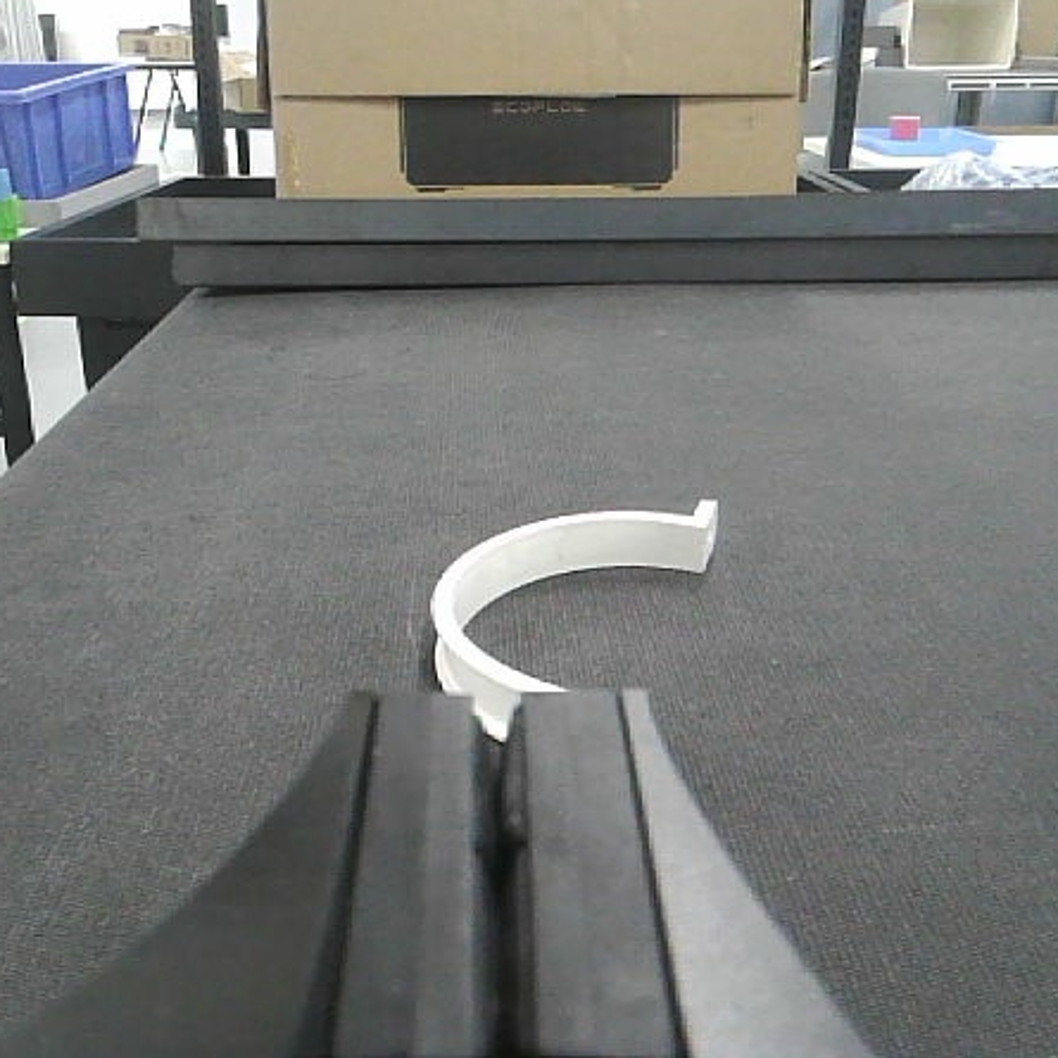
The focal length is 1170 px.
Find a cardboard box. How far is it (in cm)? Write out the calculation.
Position in the image: (467, 70)
Opposite edges: (260, 68), (802, 65)
Size in the image = √((802 - 260)² + (68 - 65)²) = 542 px
Real size ≈ 47.0 cm
Depth = focal length × real size / size in the image = 1170 × 47.0 / 542 = 101.5 cm
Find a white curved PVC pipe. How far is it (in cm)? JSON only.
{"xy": [593, 540], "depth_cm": 51.4}
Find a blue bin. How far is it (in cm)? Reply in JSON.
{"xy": [39, 120], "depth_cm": 163.9}
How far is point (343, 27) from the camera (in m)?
1.01
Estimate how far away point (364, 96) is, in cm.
102.4
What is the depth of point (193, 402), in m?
0.76
